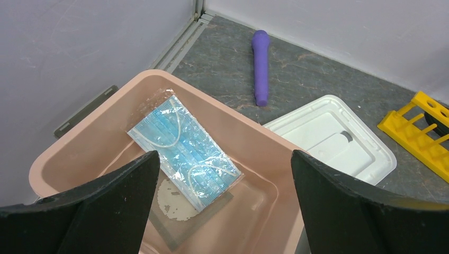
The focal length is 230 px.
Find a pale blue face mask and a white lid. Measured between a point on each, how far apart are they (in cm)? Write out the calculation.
Pale blue face mask: pixel (201, 171), depth: about 37.1 cm
White lid: pixel (322, 127), depth: about 52.5 cm
Gap in the image plane: about 26.9 cm
Depth gap = 52.5 - 37.1 = 15.4 cm
Distance = sqrt(gap in the image plane^2 + depth gap^2) = sqrt(26.9^2 + 15.4^2) = 31.0 cm
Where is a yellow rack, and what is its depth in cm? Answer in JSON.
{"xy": [424, 147], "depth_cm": 53.1}
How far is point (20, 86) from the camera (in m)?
0.287
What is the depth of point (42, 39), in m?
0.288
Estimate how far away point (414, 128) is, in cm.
56.1
